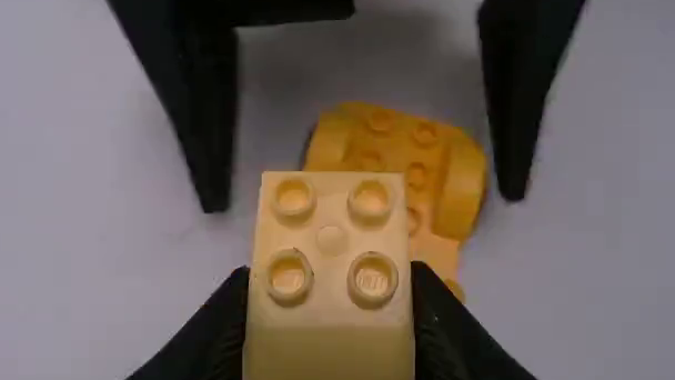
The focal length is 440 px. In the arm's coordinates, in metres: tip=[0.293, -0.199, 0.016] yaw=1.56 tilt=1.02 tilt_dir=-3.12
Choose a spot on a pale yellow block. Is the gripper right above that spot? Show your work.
Pale yellow block: at (330, 349)
Going straight down, the gripper lands at: (331, 288)
Gap right in the image ≈ 0.000 m
Gap up in the image ≈ -0.013 m
Image right, in the arm's axes = (cos(yaw), sin(yaw)) = (cos(1.56), sin(1.56)) = (0.011, 1.000)
Image up, in the arm's axes = (-sin(yaw), cos(yaw)) = (-1.000, 0.011)
Move = gap right × image right + gap up × image up = 0.000 × (0.011, 1.000) + (-0.013) × (-1.000, 0.011) = (0.013, 0.000) m
Goal = tip + move = (0.293, -0.199) + (0.013, 0.000) = (0.306, -0.199) m
Distance to move = √(0.013² + 0.000²) = 0.013 m
Lined up (within 0.02 m)? 0.013 < 0.02, so yes
